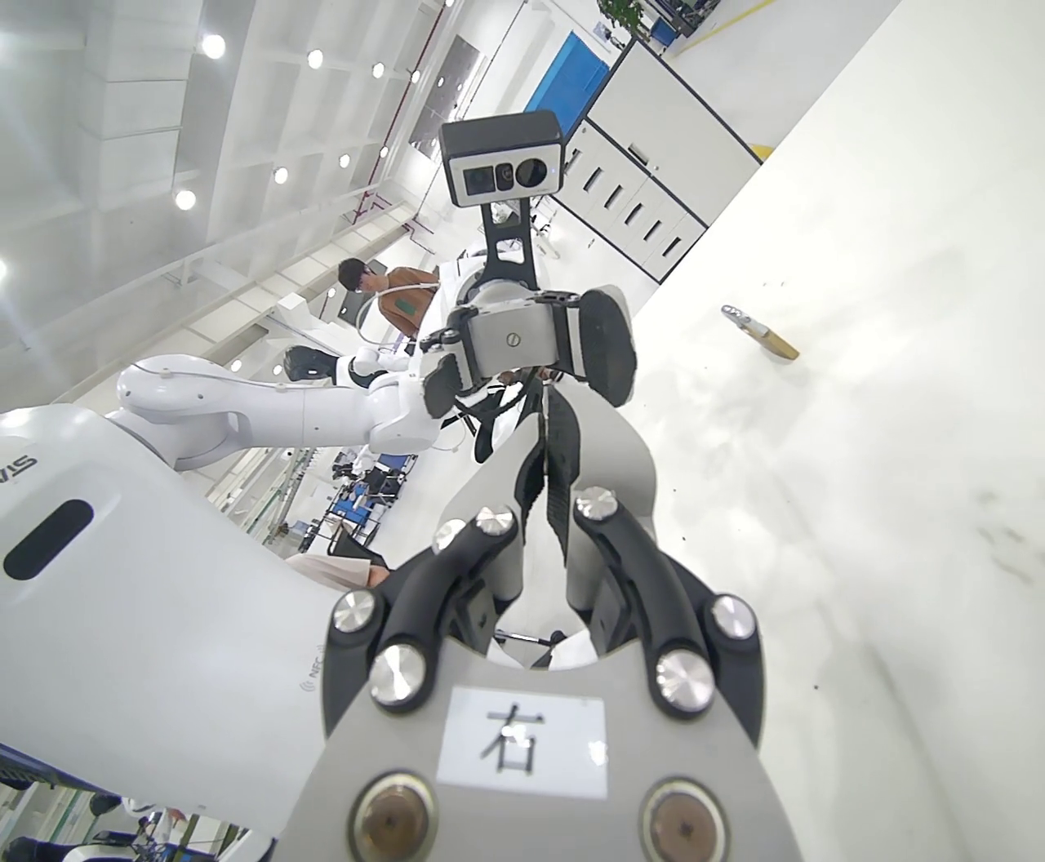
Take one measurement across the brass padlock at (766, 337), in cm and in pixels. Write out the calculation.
True span ≈ 6.9 cm
Opposite edges: (723, 304), (794, 359)
Span in the image = √((794 − 723)² + (359 − 304)²) = 90 px
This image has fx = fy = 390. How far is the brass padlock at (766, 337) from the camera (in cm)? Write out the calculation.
Depth = focal length × true span ÷ span in the image = 390 × 6.9 ÷ 90 = 29.9 cm
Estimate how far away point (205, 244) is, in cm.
384.7
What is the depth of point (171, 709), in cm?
26.0
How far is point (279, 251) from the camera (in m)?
4.94
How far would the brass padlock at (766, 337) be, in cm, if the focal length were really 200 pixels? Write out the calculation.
Depth = focal length × true span ÷ span in the image = 200 × 6.9 ÷ 90 = 15.3 cm
